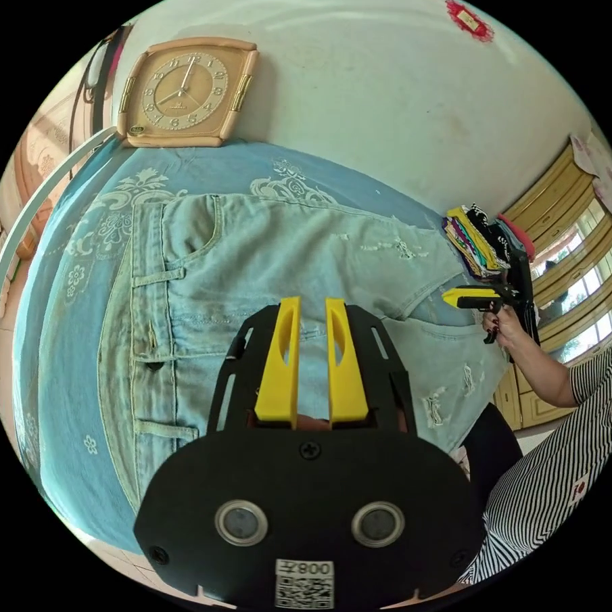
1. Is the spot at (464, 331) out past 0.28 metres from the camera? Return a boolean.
true
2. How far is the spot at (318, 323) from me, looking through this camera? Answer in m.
0.339 metres
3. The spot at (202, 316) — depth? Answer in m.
0.275 metres
